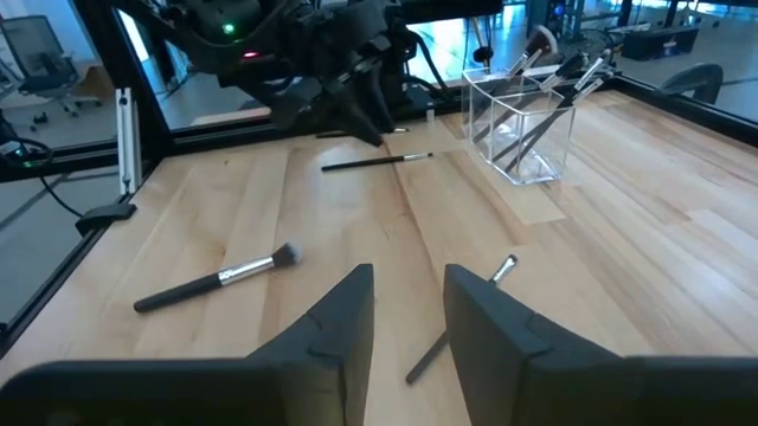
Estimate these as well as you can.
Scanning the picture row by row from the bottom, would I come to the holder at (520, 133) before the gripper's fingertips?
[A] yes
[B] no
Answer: [B]
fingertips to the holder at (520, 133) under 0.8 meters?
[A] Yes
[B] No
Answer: [A]
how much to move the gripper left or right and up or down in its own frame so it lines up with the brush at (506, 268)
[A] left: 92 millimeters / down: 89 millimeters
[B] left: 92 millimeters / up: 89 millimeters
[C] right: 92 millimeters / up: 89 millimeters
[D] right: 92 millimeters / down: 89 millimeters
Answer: [D]
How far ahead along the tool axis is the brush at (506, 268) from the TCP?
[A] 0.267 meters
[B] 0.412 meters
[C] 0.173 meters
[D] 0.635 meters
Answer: [C]
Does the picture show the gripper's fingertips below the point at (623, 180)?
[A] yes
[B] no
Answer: [A]
